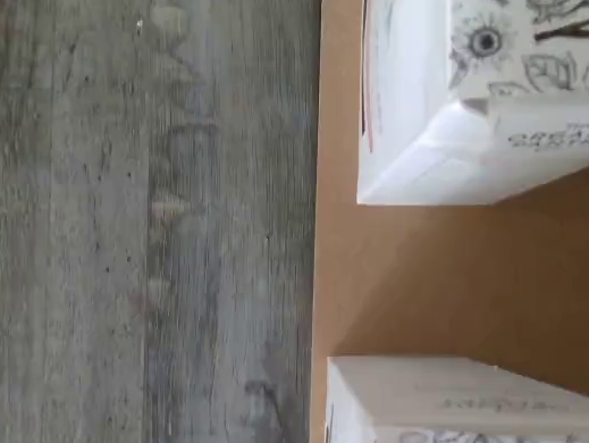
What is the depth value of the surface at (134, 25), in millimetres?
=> It's about 404 millimetres away.
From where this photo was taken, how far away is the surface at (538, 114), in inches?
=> Depth: 5.9 inches.
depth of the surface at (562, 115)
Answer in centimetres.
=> It's 15.1 centimetres away.
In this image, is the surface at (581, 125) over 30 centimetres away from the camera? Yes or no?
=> no
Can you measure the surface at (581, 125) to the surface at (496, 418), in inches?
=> Straight line: 2.7 inches.
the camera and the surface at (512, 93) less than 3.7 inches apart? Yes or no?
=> no
